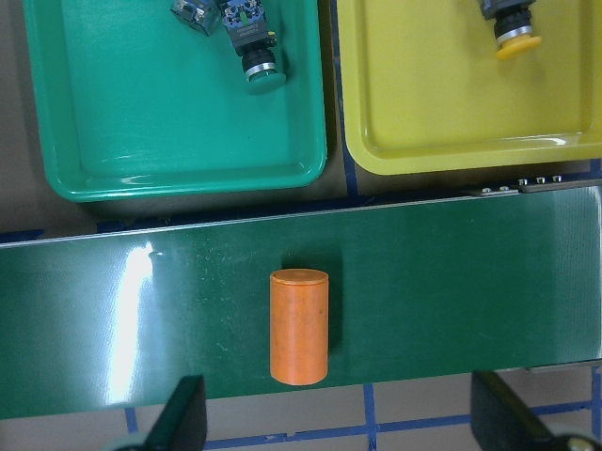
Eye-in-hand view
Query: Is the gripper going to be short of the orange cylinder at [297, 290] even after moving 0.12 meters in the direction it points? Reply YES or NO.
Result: YES
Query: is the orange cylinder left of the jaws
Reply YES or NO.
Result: YES
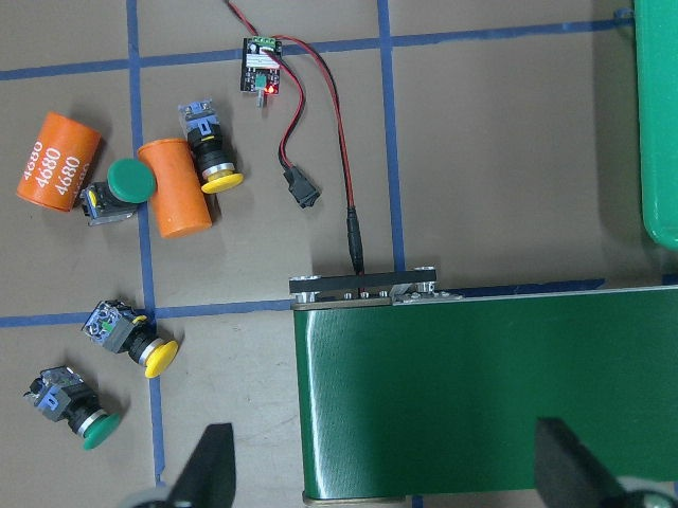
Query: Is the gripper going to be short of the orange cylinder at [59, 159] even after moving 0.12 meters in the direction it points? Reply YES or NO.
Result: YES
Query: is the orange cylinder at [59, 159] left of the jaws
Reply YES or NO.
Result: YES
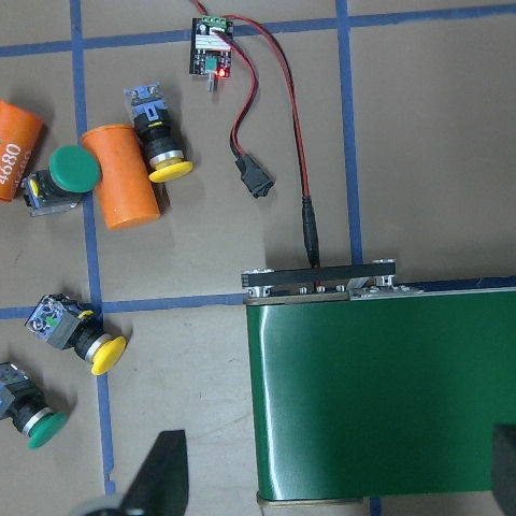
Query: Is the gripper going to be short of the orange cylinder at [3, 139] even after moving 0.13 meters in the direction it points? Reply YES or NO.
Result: YES
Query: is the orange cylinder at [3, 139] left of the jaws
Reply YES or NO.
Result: YES
